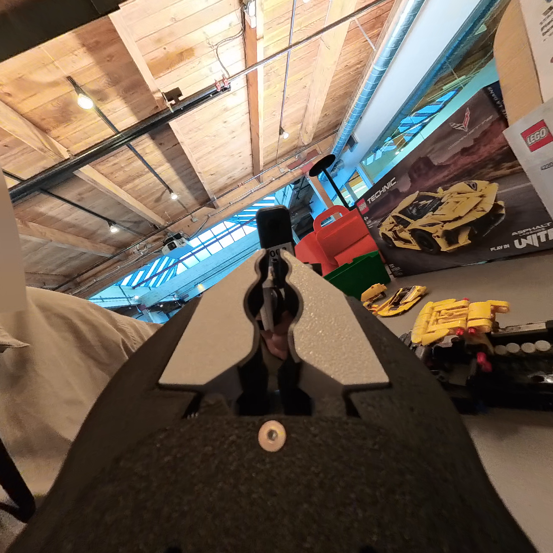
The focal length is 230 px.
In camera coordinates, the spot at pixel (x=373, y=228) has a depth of 68 centimeters.
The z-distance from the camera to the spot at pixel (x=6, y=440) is 23 centimeters.
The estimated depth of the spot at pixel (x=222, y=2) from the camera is 225 centimeters.
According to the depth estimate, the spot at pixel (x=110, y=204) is 387 centimeters from the camera.
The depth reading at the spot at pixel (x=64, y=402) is 28 centimeters.
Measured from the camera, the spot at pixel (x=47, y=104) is 221 centimeters away.
